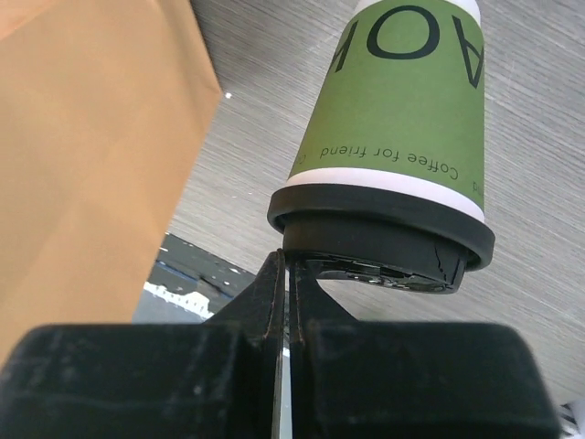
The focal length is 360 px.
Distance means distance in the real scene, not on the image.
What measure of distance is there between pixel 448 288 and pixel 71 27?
0.581ft

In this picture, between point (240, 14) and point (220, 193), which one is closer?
point (240, 14)

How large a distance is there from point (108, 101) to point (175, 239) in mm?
275

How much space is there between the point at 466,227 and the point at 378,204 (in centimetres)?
2.7

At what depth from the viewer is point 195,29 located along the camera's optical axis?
25.4 centimetres

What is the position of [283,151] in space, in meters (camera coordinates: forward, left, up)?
(0.322, 0.009, 0.061)

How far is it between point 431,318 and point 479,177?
32.8 centimetres

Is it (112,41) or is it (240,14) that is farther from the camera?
(240,14)

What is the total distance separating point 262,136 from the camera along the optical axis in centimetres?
31.8

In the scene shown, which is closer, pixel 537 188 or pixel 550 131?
pixel 550 131

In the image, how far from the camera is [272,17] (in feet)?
0.847

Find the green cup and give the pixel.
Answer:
[393,119]

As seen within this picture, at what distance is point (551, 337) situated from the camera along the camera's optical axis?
381 millimetres

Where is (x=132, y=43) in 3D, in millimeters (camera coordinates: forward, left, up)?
(183, 83, 91)

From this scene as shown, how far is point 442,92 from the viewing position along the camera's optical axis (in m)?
0.120

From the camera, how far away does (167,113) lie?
21.6cm

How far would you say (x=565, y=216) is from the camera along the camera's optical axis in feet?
0.972

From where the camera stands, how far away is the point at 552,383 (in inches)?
16.70
